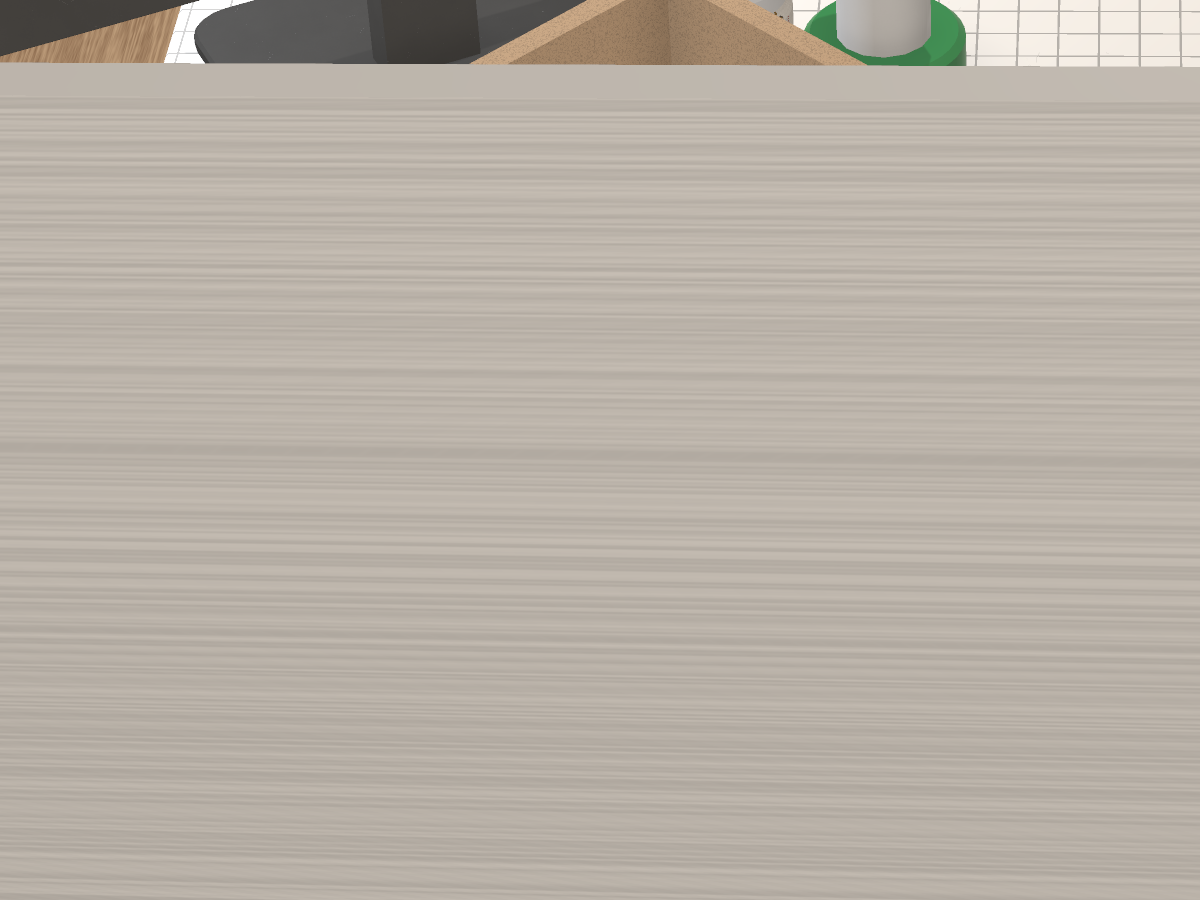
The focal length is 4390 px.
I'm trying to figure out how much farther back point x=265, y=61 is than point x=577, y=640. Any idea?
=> 0.84 m
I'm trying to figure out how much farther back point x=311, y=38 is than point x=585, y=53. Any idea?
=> 0.38 m
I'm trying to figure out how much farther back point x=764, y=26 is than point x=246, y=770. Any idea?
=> 0.40 m
